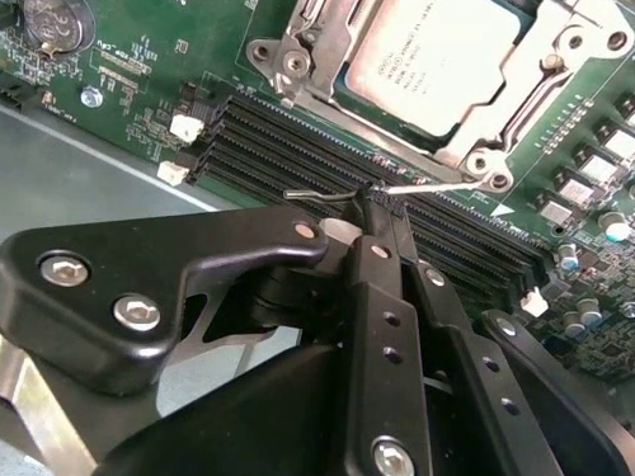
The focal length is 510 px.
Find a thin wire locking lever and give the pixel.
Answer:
(441, 188)

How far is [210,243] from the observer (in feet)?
0.322

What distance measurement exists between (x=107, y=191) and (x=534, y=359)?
15.5 centimetres

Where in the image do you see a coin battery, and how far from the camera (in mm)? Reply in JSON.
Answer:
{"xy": [53, 19], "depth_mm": 169}

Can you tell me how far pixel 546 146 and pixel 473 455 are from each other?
0.402 ft

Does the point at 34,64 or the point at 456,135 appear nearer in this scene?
the point at 456,135

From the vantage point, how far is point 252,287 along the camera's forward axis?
0.112 meters

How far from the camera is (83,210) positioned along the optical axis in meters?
0.178

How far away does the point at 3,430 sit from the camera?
3.22 inches

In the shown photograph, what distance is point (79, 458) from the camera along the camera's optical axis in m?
0.065

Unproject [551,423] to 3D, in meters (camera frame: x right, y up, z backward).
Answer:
(0.047, -0.037, -0.097)

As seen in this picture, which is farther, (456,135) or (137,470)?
(456,135)

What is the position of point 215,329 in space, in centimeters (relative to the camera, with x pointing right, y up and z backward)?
(-2.2, -2.0, -11.1)

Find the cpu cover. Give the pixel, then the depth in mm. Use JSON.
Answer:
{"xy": [311, 22], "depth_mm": 153}

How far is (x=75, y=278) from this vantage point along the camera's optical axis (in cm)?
7.6

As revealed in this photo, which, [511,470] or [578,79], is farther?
[578,79]

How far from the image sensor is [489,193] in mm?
183

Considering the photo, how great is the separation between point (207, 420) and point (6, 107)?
0.586 ft

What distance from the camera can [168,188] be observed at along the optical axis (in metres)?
0.202
